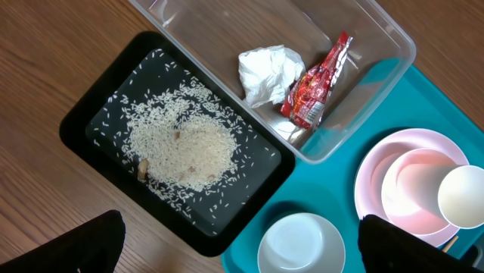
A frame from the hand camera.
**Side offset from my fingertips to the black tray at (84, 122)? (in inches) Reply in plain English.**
The TCP must translate sideways to align with the black tray at (84, 122), by 8.8 inches left.

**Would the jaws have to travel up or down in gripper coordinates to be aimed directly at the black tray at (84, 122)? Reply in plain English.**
To aim directly at the black tray at (84, 122), the end effector must shift, in its own frame, down.

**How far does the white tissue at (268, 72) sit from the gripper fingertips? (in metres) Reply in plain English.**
The white tissue at (268, 72) sits 0.248 metres from the gripper's fingertips.

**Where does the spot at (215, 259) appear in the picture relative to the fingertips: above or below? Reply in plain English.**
The spot at (215, 259) appears below the fingertips in the picture.

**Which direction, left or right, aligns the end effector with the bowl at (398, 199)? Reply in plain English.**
The bowl at (398, 199) lies to the gripper's right.

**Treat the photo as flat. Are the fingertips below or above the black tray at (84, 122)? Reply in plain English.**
The fingertips appear below the black tray at (84, 122) in the photo.

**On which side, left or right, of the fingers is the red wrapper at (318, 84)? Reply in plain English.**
From the hand's current position, the red wrapper at (318, 84) is to the right.

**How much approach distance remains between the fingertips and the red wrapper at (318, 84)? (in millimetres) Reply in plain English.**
Ignoring sideways offset, the red wrapper at (318, 84) is ahead of the fingertips along the approach axis by 243 millimetres.

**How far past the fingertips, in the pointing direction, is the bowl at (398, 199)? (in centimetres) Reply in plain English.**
Looking down the gripper's axis, the fingertips are behind the bowl at (398, 199) by 21.5 centimetres.

